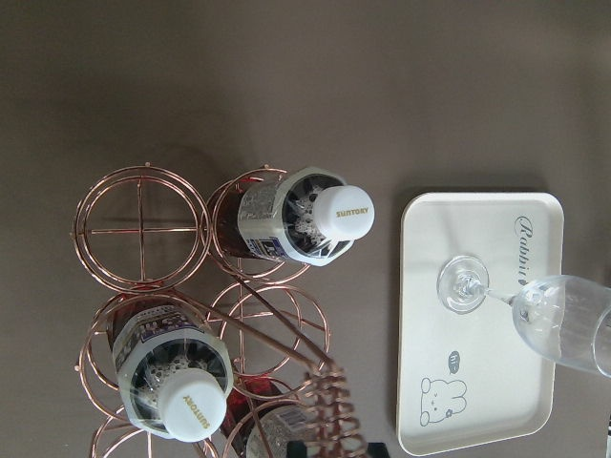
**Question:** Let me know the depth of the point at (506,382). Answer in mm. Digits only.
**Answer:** 560

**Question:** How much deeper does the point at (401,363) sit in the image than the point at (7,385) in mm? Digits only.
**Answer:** 107

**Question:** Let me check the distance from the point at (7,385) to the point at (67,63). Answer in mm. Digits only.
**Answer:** 292

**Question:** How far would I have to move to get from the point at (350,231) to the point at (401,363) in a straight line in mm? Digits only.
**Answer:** 312

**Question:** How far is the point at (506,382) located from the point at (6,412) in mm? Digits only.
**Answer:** 549

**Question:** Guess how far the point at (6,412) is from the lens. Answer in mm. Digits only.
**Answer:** 399

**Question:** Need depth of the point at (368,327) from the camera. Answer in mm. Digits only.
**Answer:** 497

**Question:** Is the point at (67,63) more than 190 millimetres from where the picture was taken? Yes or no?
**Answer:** Yes

